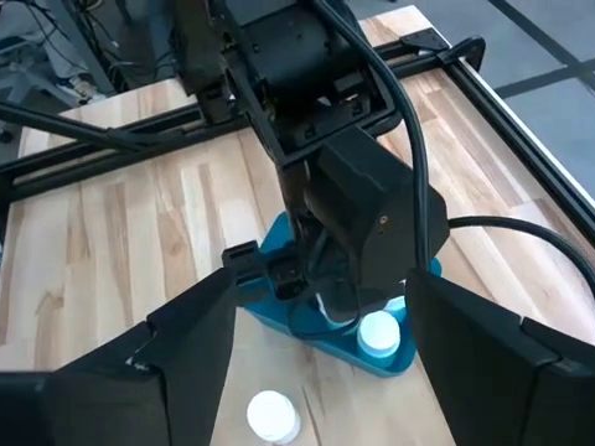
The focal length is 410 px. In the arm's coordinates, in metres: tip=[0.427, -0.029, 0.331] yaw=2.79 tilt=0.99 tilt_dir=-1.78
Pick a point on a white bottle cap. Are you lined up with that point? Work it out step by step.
White bottle cap: pixel (377, 333)
Where the gripper would land if lowered straight down: (374, 442)
Error right in the image ≈ 0.013 m
Error up in the image ≈ 0.079 m
Image right, in the arm's axes = (cos(yaw), sin(yaw)) = (cos(2.79), sin(2.79)) = (-0.939, 0.344)
Image up, in the arm's axes = (-sin(yaw), cos(yaw)) = (-0.344, -0.939)
Move = error right * image right + error up * image up = 0.013 * (-0.939, 0.344) + 0.079 * (-0.344, -0.939) = (-0.039, -0.070) m
Goal = tip + move = (0.427, -0.029) + (-0.039, -0.070) = (0.388, -0.099) m
Length of the move = sqrt((-0.039)^2 + (-0.070)^2) = 0.080 m
Lined up (within 0.02 m)? 0.080 >= 0.02, so no
